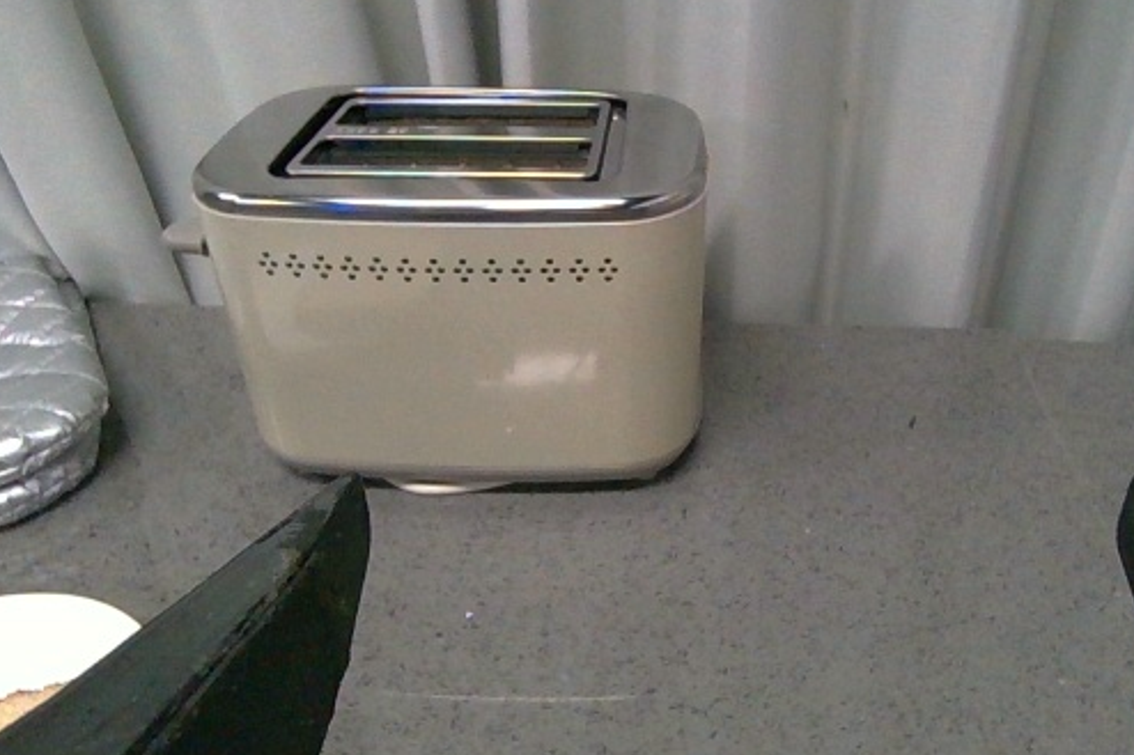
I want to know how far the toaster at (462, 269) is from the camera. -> approximately 427 mm
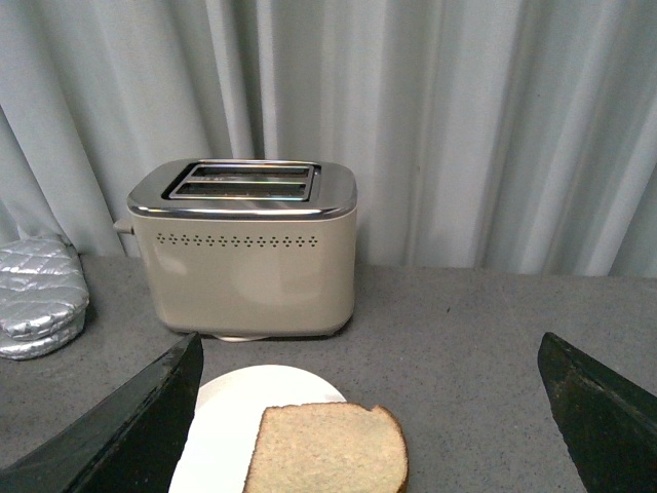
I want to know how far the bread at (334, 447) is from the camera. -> approximately 357 mm
